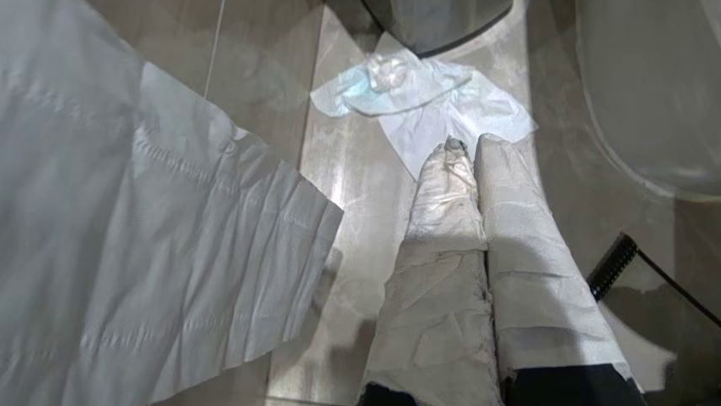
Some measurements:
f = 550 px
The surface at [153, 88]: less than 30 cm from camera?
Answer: Yes
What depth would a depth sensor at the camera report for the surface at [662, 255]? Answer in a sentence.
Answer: Measured from the camera, the surface at [662, 255] is 62.4 cm away.
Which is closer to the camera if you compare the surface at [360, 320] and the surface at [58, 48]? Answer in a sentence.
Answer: Out of the surface at [360, 320] and the surface at [58, 48], closest to the camera is the surface at [58, 48].
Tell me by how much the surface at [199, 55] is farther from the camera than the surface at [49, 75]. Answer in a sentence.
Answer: Taking the surface at [49, 75] as the reference, the surface at [199, 55] is farther away by 29.5 cm.
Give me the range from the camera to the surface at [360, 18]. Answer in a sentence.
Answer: The distance from the camera to the surface at [360, 18] is 72.3 cm.
